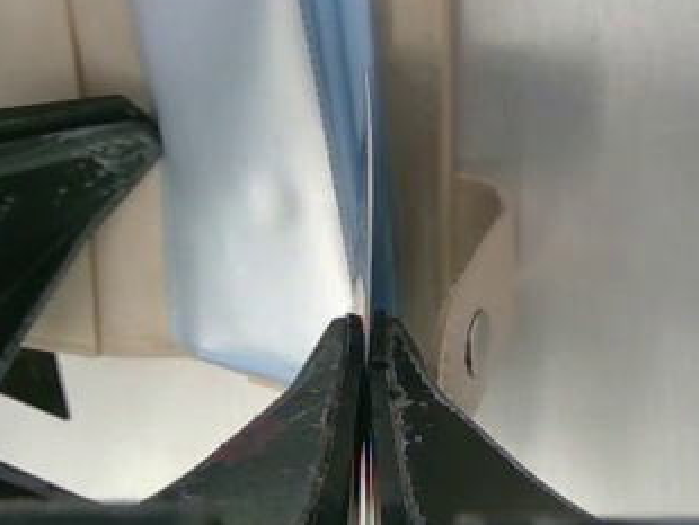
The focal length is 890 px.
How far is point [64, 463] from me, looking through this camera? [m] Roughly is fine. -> 0.30 meters.
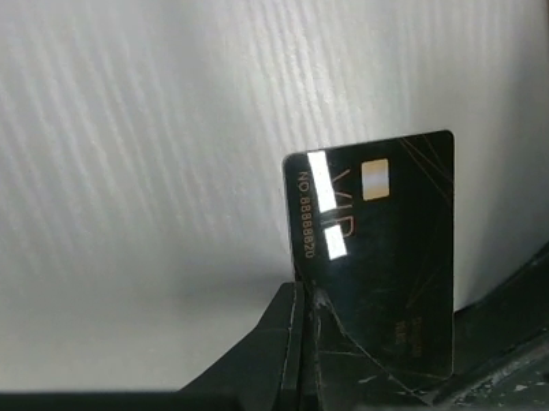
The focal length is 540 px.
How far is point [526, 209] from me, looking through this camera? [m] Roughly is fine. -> 0.17 meters.
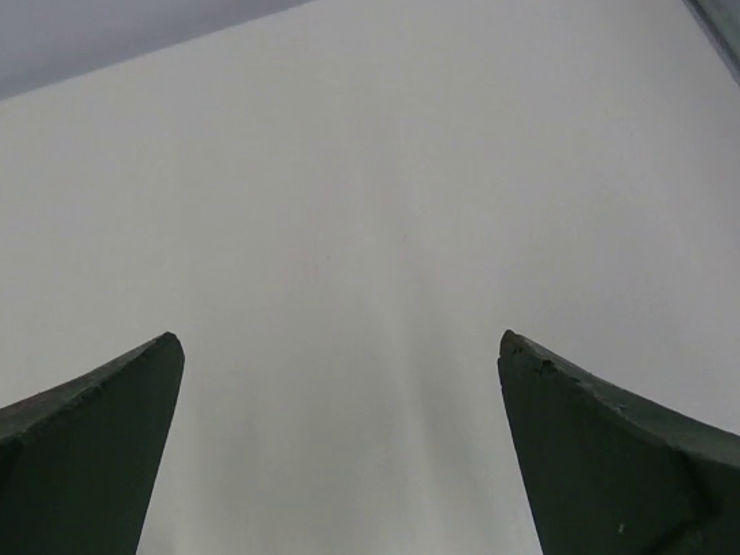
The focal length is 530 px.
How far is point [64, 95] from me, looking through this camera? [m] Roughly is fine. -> 0.46 meters.
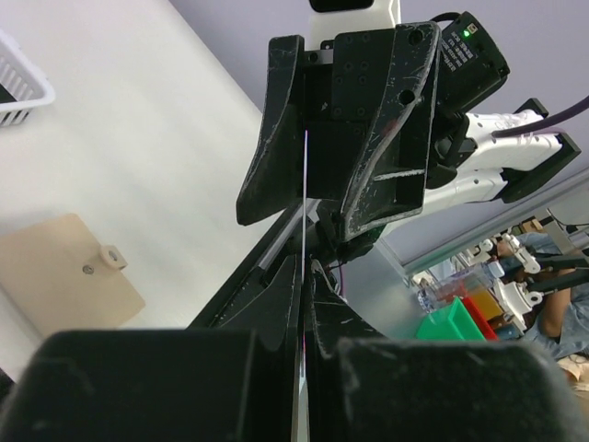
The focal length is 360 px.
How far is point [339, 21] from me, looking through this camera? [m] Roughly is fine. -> 0.21 meters.
